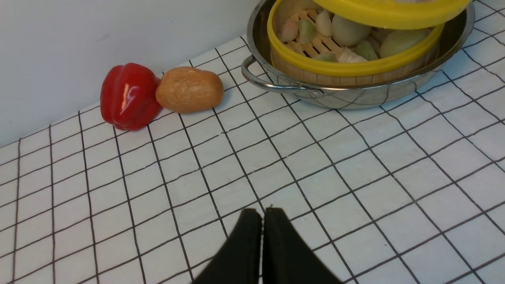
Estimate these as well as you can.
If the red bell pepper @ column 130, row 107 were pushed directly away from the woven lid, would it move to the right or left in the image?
left
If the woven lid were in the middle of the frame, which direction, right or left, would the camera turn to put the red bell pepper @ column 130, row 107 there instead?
left
